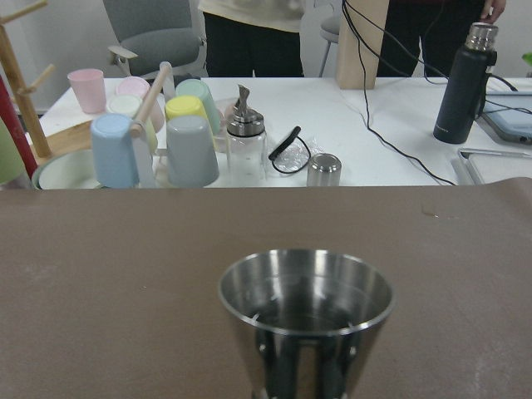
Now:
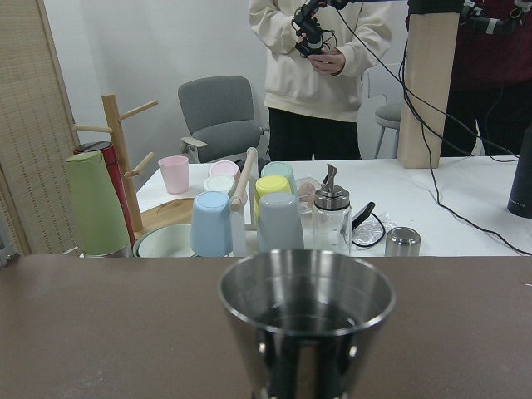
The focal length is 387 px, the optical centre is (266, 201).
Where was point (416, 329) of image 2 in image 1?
hidden
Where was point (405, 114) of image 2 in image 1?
[343, 28]
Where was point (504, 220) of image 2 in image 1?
[427, 146]
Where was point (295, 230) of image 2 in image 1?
[207, 158]
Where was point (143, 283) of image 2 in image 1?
[32, 218]
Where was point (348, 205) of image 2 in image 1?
[263, 131]
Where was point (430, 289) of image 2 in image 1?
[335, 220]
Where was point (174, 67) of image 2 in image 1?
out of view
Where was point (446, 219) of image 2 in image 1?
[373, 143]
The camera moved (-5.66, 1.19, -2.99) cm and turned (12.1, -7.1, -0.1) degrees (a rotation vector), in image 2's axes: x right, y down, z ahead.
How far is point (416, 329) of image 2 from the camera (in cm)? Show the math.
Same point in image 1: hidden, so can't triangulate
Depth: about 39.5 cm
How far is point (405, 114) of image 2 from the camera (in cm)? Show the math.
Same point in image 1: (343, 28)
Lens distortion: small
Corrected for the turn = (343, 28) rotated by (-12.1, 7.1, 0.1) degrees = (388, 115)
Shift in x = 388 - 405 = -17 px
Pixels from centre = 388 - 266 = 122 px
Depth = (focal length * move right - pixels from centre * move ahead) / shift = (387 * (-5.66) - 122 * (-2.99)) / (-17) = (-2190.42 - (-364.78)) / (-17) = -1825.64 / (-17) = 107.4 cm
